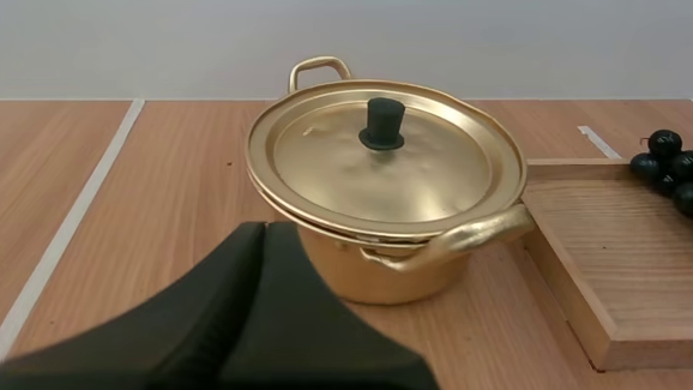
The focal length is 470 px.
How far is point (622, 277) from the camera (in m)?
0.284
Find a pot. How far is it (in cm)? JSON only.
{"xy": [387, 265], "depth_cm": 23.0}
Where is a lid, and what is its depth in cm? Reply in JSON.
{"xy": [405, 169], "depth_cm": 26.6}
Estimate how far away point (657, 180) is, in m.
0.348
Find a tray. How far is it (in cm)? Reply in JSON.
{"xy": [597, 246], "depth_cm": 30.7}
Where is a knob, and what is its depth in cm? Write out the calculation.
Pixel: (381, 123)
Edges: (380, 150), (382, 98)
Apparent size = √((382 − 380)² + (150 − 98)²) = 52 px
Real size ≈ 3.2 cm
Depth = focal length × real size ÷ apparent size = 470 × 3.2 ÷ 52 = 28.9 cm
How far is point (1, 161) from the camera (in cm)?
38.6
